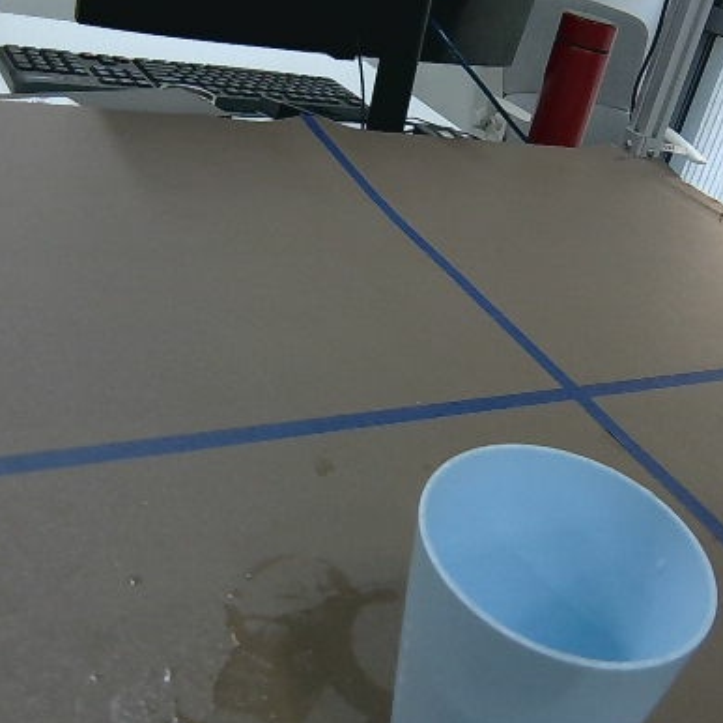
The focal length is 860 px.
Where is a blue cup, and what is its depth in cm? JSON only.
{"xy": [563, 595], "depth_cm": 25.6}
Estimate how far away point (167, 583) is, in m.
0.280
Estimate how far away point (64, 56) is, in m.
1.009
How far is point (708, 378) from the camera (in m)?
0.508
